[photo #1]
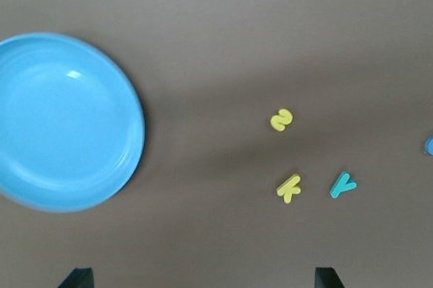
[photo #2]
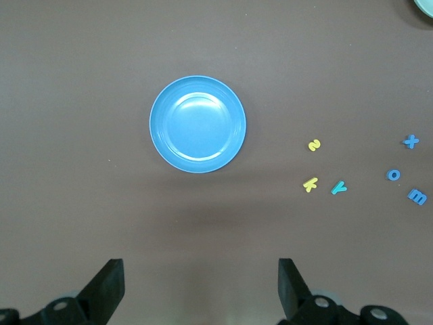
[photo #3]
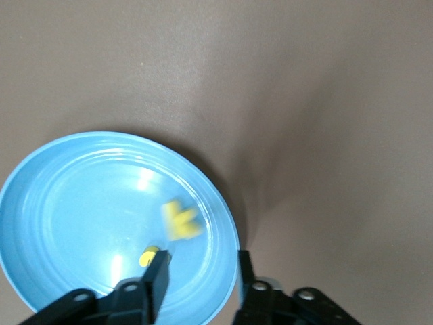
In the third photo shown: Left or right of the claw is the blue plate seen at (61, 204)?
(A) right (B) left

B

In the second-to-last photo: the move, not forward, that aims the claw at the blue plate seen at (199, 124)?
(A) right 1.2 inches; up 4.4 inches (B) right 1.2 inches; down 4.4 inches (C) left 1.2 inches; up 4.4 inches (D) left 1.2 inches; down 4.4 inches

C

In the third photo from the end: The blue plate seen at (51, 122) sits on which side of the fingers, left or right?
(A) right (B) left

B

